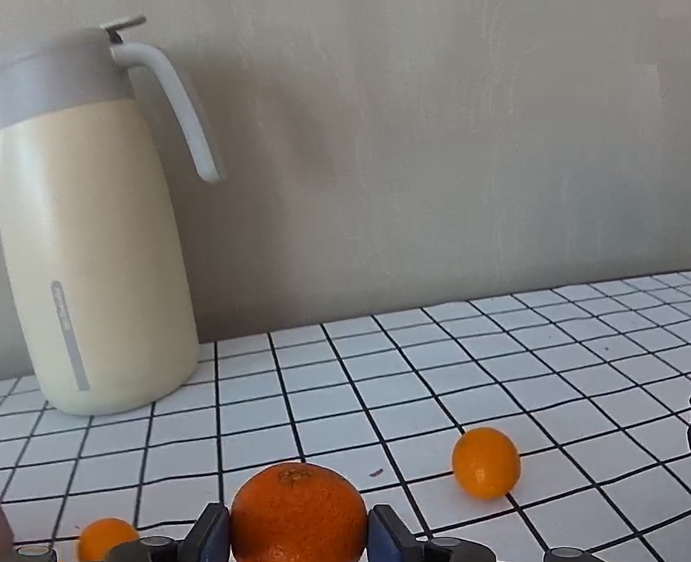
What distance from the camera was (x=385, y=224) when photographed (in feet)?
1.74

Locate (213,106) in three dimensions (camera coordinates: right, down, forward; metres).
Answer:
(-0.113, -0.158, 0.469)

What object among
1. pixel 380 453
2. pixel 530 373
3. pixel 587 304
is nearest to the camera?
pixel 380 453

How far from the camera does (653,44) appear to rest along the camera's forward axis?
1.772ft

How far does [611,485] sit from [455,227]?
332mm

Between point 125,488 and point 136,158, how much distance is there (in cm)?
21.8

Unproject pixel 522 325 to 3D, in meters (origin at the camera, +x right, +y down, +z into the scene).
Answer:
(0.152, 0.034, 0.461)

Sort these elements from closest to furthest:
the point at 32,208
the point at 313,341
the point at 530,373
1. the point at 32,208
2. the point at 530,373
3. the point at 313,341

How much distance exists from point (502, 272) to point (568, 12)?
297 millimetres

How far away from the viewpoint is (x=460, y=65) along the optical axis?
505 mm

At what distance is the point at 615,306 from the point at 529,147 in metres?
0.18

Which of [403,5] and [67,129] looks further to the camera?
[403,5]

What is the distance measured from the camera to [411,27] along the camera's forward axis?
1.597 ft

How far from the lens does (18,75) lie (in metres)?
0.31

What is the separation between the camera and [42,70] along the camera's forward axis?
310mm

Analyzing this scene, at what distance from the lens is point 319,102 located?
0.49 meters

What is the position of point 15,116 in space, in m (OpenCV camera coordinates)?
(-0.216, -0.122, 0.318)

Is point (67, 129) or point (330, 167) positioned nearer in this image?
point (67, 129)

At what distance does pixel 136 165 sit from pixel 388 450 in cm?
24.9

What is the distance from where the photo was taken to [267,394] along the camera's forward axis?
1.254 ft

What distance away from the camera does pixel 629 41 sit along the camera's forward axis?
20.99 inches

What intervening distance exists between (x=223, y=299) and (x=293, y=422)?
0.658 feet

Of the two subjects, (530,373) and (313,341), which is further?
(313,341)
